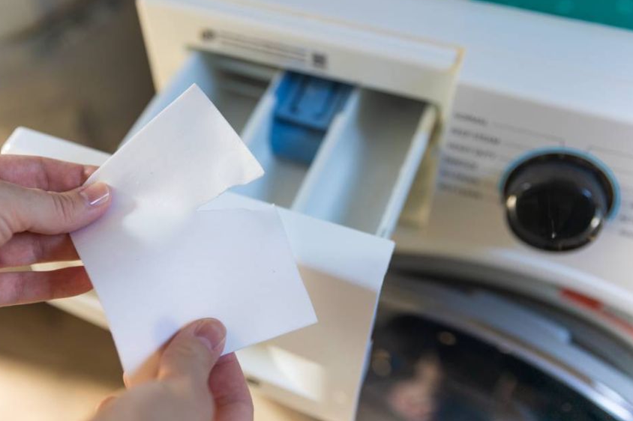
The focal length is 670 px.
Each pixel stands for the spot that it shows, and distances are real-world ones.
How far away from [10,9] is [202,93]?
0.36 m

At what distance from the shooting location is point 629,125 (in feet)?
1.35

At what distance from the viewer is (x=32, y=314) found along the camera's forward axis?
0.66 meters

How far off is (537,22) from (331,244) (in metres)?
0.24

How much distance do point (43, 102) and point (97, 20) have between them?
4.1 inches

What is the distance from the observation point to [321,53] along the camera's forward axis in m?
0.50

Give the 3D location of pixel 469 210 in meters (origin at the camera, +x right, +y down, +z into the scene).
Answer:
(0.12, 0.00, 0.52)

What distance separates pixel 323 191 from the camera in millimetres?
508

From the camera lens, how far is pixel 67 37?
0.68 metres

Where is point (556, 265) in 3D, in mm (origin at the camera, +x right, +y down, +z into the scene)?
(188, 43, 522)

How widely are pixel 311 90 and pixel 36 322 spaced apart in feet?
1.17

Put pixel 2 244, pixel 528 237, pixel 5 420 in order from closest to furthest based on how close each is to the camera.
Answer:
pixel 2 244 → pixel 528 237 → pixel 5 420

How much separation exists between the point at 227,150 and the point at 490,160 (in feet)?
0.65

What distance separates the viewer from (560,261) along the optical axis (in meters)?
0.52

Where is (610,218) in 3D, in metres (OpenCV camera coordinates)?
(0.20, 0.01, 0.46)

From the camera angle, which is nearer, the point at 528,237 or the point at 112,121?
the point at 528,237

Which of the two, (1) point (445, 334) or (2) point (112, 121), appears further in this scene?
(2) point (112, 121)

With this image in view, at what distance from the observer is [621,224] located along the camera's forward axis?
0.46 metres

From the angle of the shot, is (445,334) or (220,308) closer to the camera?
(220,308)

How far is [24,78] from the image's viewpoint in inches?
26.3

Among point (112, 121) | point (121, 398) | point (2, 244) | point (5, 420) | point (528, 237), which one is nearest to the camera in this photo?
point (121, 398)

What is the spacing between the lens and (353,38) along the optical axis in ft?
1.59

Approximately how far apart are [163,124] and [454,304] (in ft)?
1.08
